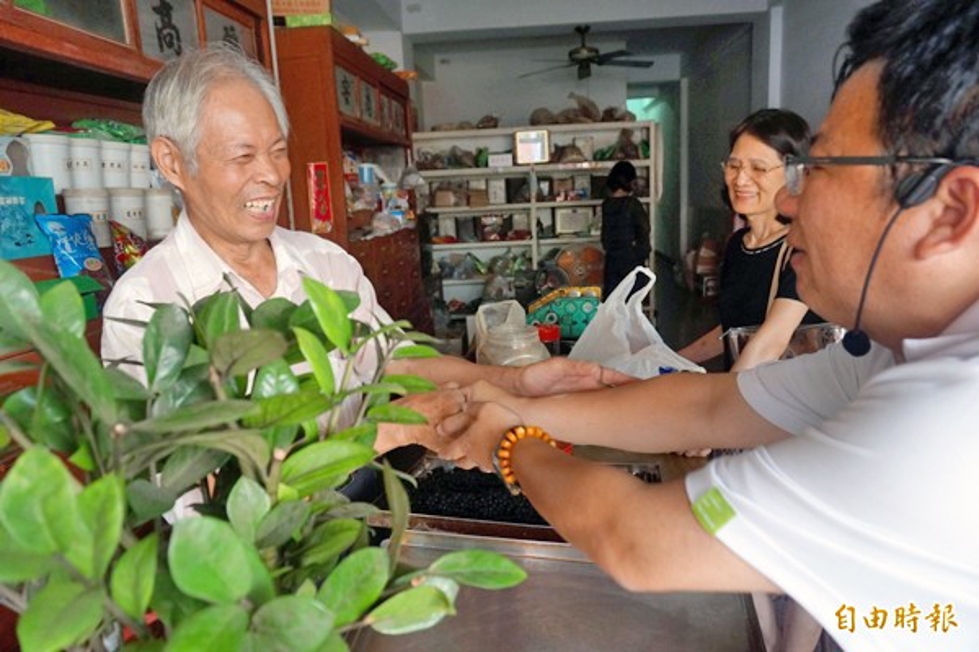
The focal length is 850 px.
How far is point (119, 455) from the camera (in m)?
0.540
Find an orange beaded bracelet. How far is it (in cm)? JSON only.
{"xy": [508, 453], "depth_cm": 89.8}
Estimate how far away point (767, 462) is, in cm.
67.9
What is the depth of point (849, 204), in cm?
73.1
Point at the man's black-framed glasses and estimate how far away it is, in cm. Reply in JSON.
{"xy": [808, 162], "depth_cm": 75.5}
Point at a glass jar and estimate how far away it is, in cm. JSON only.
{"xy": [511, 346], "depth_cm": 154.5}
